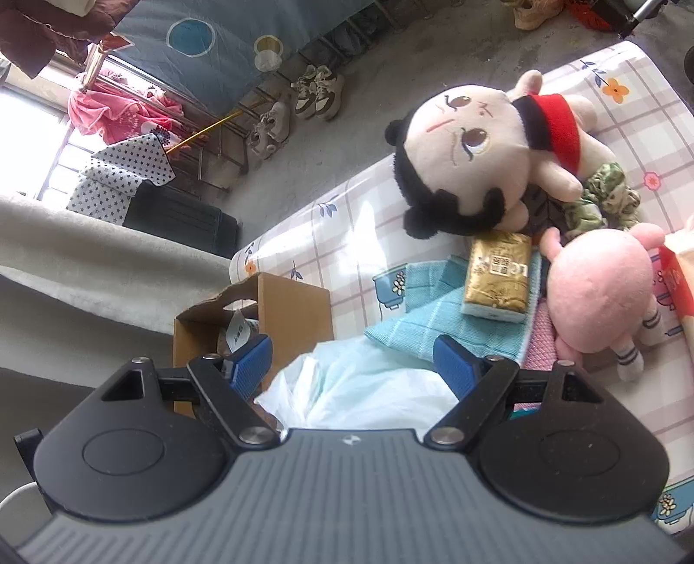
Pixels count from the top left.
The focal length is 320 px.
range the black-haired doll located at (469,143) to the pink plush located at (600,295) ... 157 millimetres
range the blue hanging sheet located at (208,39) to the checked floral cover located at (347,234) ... 1246 millimetres
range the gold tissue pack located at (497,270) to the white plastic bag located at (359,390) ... 150 millimetres
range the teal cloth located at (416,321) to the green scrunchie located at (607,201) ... 210 millimetres
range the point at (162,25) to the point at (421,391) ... 1570 millimetres
